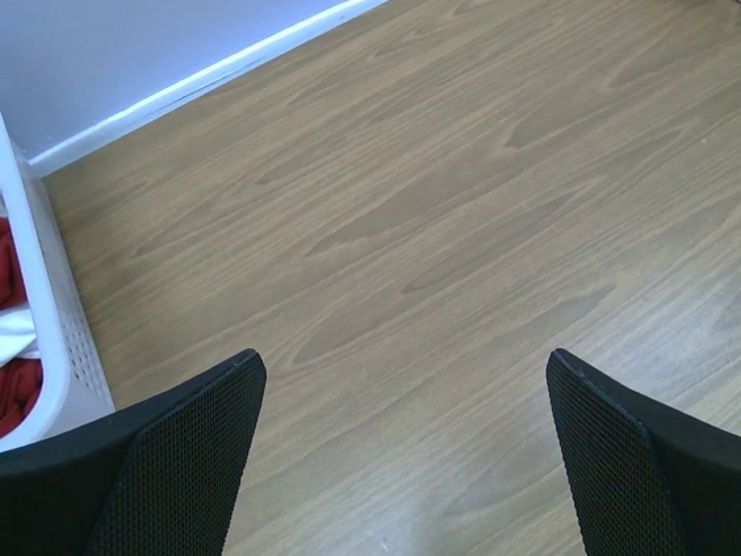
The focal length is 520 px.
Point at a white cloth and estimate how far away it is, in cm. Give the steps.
Pixel: (19, 342)
Opposite edges: (10, 309), (19, 357)
Size in pixels = √((19 − 10)² + (357 − 309)²) = 49 px
Physical size ≈ 3.4 cm
Distance from the camera = focal length × physical size / size in pixels = 520 × 3.4 / 49 = 36.1 cm
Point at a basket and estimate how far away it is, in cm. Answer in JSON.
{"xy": [74, 398], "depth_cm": 28.7}
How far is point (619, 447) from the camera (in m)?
0.095
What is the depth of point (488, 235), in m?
0.399
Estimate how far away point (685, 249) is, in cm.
37.3
